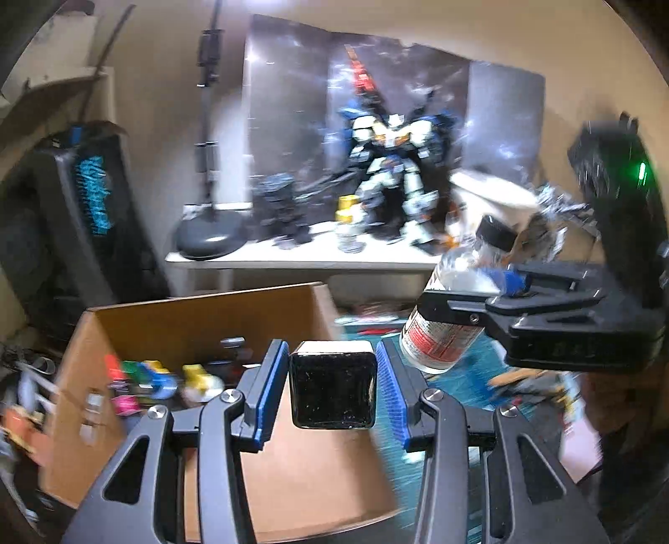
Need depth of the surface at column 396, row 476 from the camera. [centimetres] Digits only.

25.9

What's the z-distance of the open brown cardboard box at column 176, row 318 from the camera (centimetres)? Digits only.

29.3

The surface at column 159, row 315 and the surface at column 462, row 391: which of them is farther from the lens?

surface at column 462, row 391

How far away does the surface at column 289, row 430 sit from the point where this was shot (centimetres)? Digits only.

30.5

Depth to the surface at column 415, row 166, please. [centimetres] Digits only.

35.6

